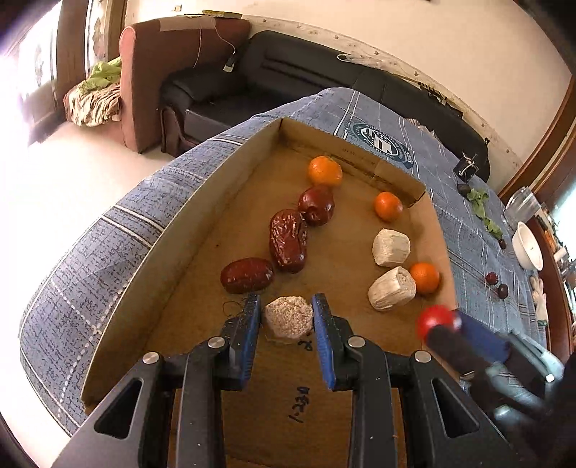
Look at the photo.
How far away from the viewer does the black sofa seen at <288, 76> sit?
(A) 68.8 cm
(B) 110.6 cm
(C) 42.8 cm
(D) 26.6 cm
(B)
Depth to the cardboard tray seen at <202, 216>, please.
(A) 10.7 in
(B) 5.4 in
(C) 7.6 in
(B)
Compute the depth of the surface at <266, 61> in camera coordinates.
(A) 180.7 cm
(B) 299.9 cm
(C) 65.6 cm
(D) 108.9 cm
(D)
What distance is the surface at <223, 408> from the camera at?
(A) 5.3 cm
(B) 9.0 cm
(B)
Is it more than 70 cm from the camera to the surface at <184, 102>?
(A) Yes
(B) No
(A)
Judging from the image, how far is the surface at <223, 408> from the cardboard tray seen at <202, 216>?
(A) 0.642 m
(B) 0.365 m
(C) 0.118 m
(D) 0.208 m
(C)
